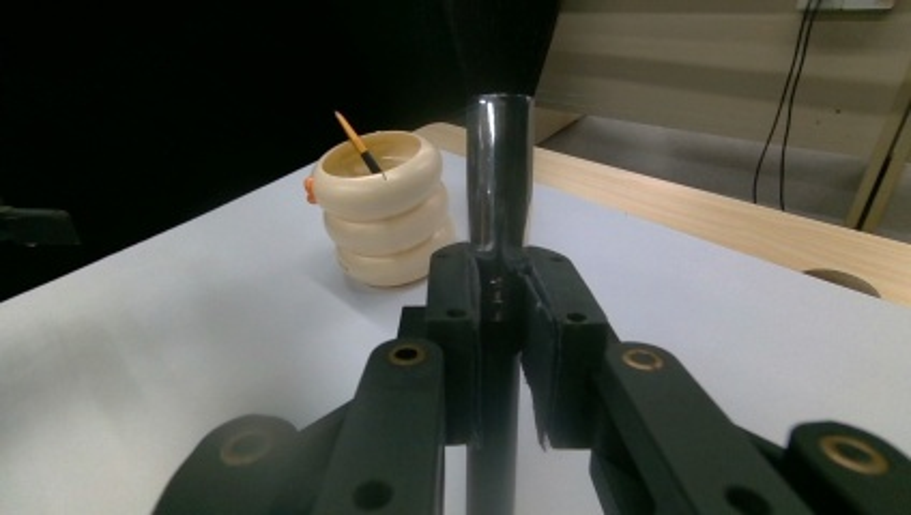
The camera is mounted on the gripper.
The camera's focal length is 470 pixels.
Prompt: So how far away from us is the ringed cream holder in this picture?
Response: 0.336 metres

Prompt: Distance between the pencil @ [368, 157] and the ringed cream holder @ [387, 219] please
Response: 0.070 metres

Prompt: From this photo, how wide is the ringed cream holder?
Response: 0.095 metres

